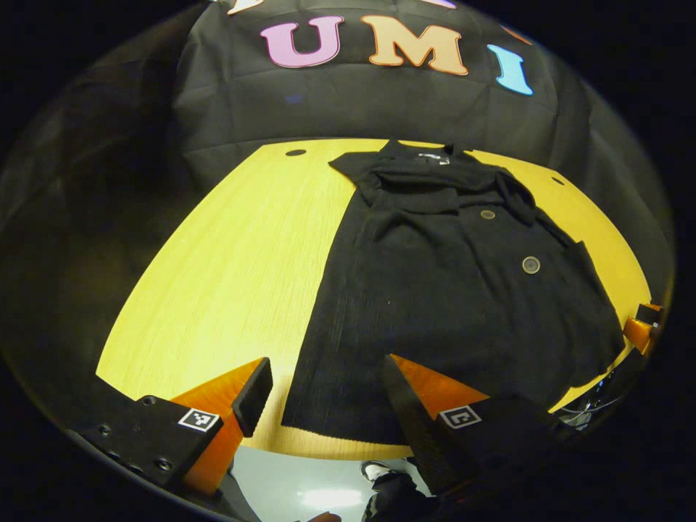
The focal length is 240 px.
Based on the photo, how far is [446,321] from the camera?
6.47 inches

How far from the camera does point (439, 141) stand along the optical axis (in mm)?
670

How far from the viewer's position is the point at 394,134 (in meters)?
0.678

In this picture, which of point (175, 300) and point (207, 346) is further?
point (175, 300)

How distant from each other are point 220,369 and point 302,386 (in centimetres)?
6.8

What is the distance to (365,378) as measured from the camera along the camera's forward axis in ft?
0.446

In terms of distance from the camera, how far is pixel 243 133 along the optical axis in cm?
66.2

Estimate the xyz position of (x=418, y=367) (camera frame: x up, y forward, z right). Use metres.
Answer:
(-0.069, 0.115, 0.042)

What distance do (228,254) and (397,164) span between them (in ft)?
0.905

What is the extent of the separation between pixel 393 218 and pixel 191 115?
3.032ft

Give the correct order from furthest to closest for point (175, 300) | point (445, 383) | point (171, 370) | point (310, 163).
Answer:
point (310, 163), point (175, 300), point (171, 370), point (445, 383)

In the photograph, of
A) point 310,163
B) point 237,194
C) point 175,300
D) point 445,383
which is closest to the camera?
point 445,383

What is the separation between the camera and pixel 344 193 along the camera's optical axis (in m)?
0.326

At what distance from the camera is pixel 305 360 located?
0.481ft

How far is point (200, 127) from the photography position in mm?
605

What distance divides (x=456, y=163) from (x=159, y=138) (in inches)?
36.23

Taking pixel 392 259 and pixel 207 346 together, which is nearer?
pixel 207 346

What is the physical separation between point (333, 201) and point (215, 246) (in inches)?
6.74

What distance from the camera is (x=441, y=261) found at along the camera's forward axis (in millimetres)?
213

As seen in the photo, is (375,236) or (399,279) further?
(375,236)

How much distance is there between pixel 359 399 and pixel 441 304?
0.345 ft

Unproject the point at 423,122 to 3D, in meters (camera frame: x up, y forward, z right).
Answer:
(0.536, 0.620, 0.273)

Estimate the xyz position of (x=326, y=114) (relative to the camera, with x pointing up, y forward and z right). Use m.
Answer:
(0.565, 0.631, -0.058)
